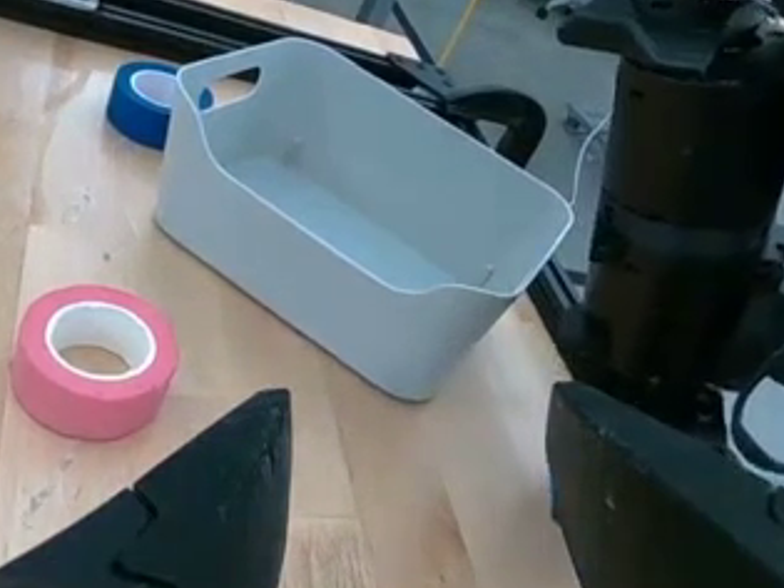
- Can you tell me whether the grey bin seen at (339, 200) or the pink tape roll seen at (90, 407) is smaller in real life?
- The pink tape roll.
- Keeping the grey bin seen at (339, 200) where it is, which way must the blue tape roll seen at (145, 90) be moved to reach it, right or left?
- Right.
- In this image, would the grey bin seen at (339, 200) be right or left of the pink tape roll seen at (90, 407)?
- Right.
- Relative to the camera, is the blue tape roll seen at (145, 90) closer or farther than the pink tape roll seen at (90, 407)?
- Farther.
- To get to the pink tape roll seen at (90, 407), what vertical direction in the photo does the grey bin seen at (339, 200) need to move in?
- Down.
